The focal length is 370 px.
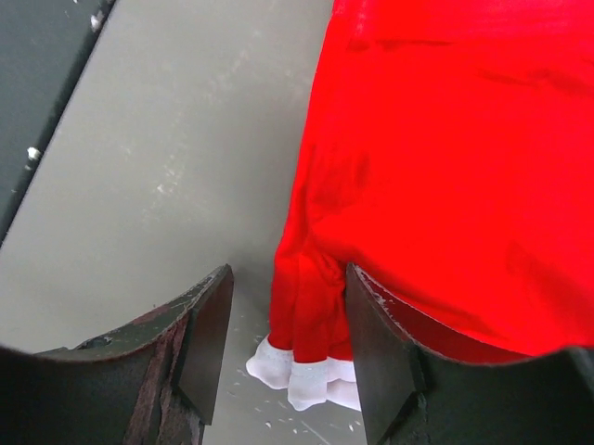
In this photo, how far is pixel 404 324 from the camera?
0.09 metres

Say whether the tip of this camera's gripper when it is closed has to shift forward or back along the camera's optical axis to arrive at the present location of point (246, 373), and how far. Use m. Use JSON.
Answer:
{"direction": "forward", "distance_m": 0.020}

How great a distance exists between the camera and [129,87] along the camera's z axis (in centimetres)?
13.2

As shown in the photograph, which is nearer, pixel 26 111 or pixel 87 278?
pixel 26 111

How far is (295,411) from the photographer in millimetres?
177

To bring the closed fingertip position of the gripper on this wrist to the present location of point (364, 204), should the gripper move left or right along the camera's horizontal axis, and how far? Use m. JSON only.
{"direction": "right", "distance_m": 0.029}

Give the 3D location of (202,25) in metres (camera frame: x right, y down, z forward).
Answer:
(-0.033, -0.071, 0.128)

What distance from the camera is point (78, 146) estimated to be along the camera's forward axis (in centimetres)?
13.7

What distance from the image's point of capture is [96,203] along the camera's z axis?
0.14 m

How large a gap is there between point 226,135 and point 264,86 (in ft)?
0.08

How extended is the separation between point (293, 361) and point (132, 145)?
106 mm

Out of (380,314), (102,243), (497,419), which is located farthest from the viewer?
(102,243)

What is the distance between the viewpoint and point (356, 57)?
12.9cm

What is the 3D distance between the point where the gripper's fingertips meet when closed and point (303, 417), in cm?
8.0

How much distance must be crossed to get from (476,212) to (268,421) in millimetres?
137

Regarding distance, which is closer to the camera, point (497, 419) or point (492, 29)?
point (497, 419)

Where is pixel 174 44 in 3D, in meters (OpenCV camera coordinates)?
(-0.044, -0.065, 0.129)

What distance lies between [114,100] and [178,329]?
94mm

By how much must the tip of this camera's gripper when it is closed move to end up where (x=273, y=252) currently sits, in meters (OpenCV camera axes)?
(-0.006, -0.009, 0.004)

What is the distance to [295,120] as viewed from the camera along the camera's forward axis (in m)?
0.14

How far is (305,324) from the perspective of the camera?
0.14m

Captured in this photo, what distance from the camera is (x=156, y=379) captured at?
6.5 centimetres

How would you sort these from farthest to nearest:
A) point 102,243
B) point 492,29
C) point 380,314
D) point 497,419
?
point 102,243 → point 492,29 → point 380,314 → point 497,419

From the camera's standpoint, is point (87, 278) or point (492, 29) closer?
point (492, 29)

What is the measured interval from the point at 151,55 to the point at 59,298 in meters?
0.11

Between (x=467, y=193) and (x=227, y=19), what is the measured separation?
109 mm

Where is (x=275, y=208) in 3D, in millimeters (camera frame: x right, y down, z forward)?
(-9, -7, 148)
